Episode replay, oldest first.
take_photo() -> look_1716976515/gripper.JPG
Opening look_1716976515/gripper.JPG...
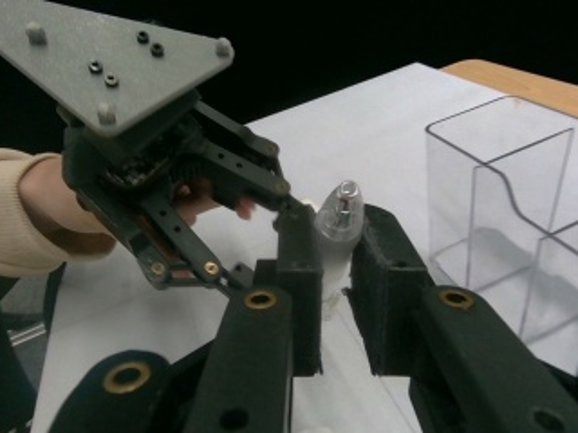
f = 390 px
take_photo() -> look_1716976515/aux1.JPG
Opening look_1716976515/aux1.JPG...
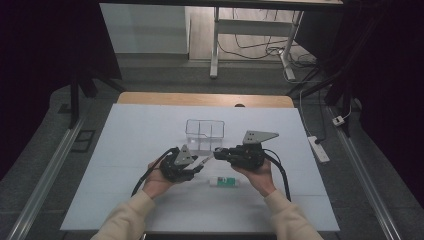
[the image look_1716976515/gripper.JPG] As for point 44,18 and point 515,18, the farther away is point 515,18.
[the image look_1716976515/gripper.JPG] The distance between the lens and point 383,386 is 21.0 centimetres.
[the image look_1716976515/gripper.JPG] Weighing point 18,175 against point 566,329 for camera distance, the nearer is point 566,329.
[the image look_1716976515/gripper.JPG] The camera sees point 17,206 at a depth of 23.5 centimetres.
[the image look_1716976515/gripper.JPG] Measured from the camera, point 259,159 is 20.9 centimetres away.
